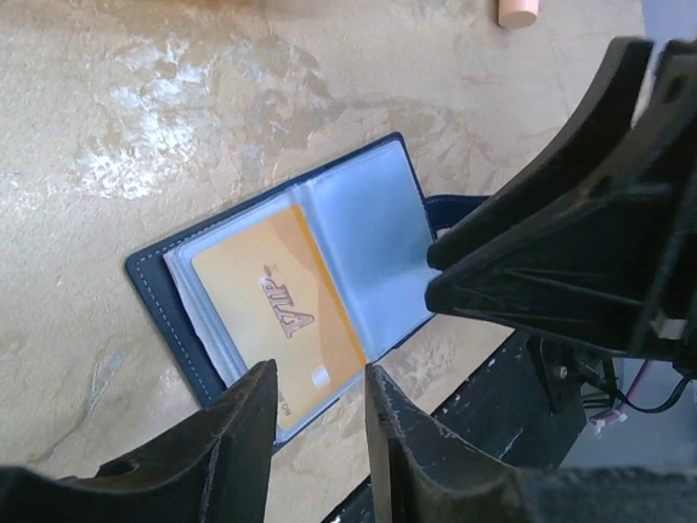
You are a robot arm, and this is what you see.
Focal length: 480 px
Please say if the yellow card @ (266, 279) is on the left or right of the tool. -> left
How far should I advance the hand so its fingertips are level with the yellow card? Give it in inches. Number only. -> 2
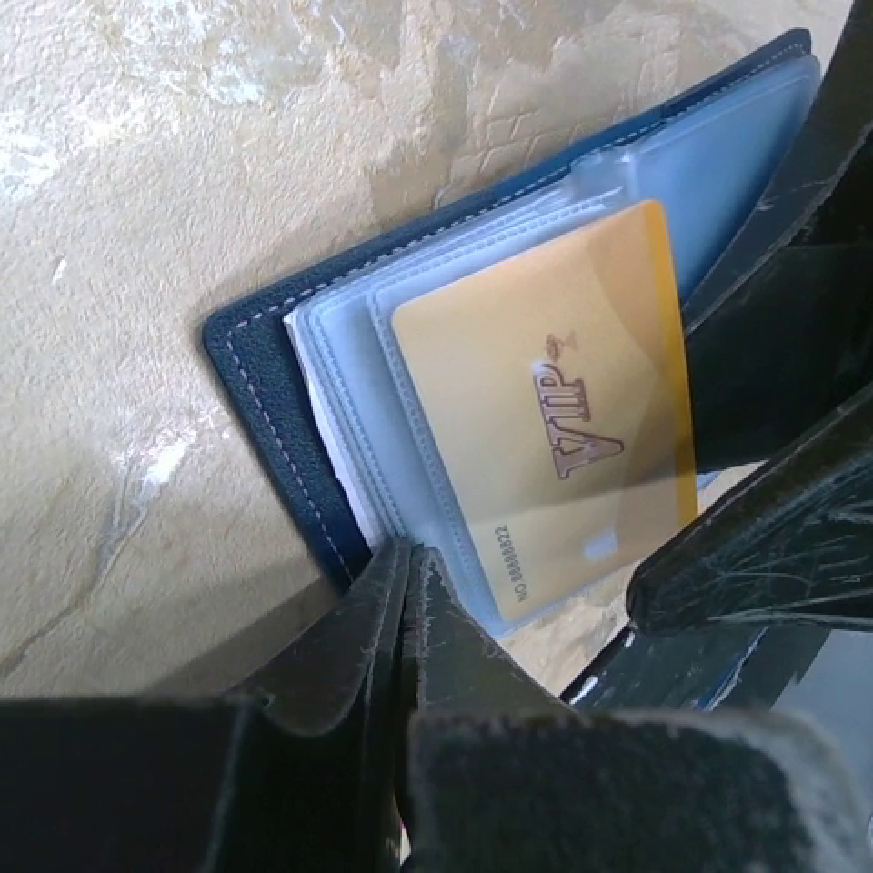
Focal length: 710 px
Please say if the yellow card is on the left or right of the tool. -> right
